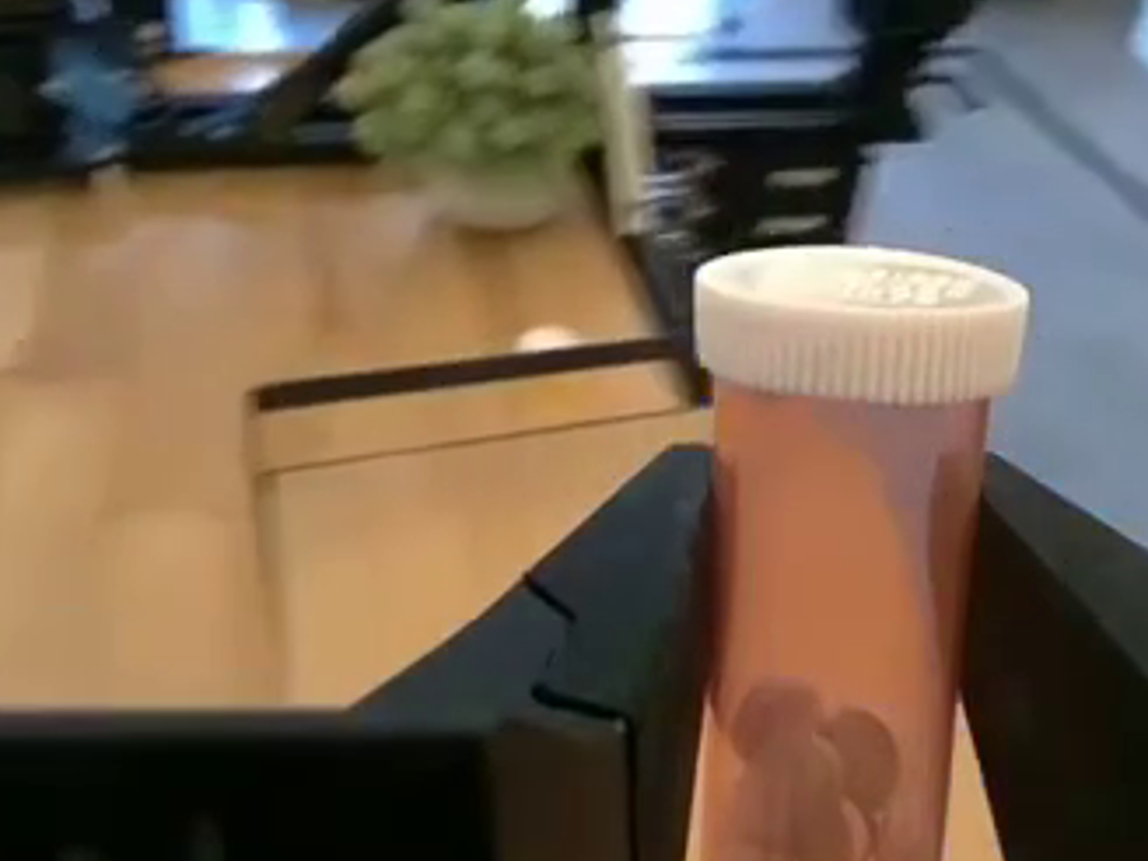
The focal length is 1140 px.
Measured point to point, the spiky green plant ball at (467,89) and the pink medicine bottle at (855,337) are 61 cm apart.
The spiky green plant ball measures 10 cm across.
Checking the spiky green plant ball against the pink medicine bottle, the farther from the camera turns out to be the spiky green plant ball.
